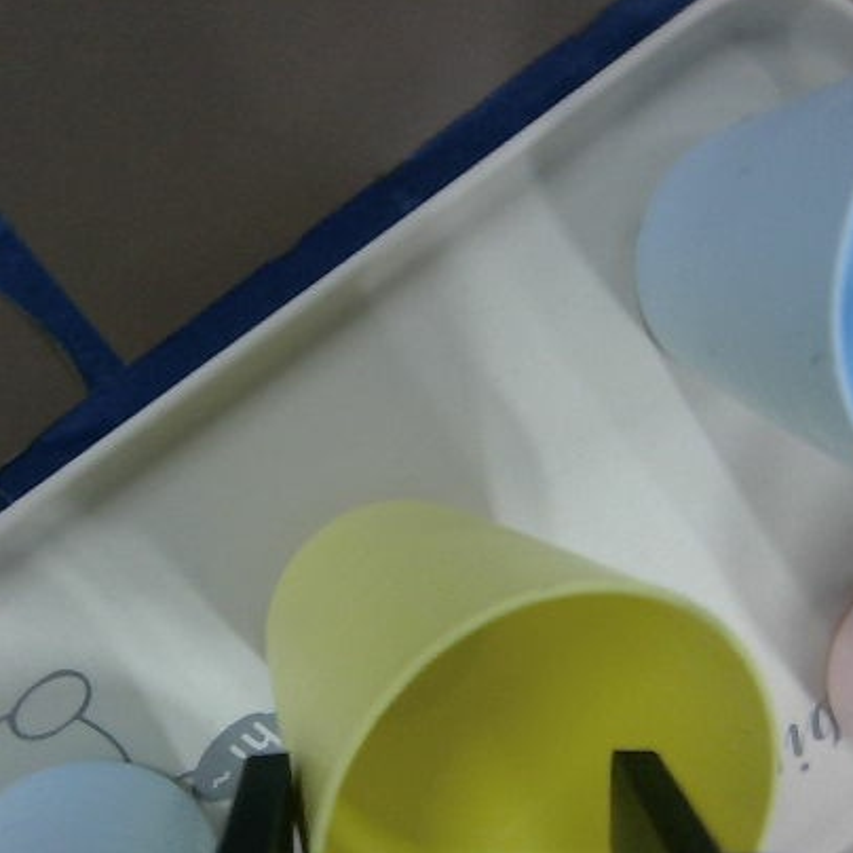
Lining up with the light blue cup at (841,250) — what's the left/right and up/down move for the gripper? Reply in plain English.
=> About 5.0 centimetres right and 8.8 centimetres up.
